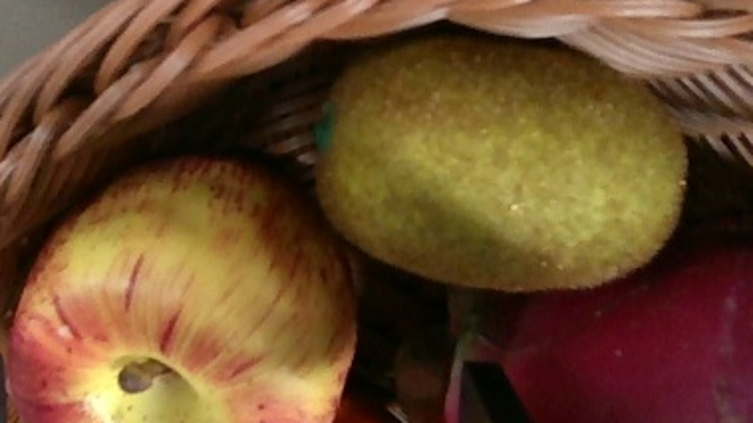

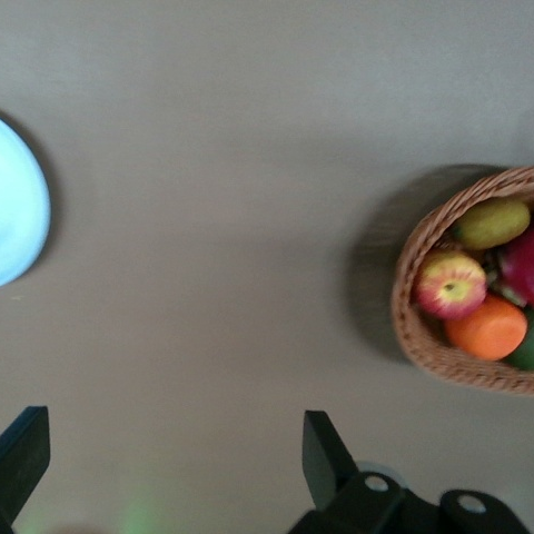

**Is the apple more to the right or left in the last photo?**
Right.

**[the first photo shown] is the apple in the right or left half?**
Left.

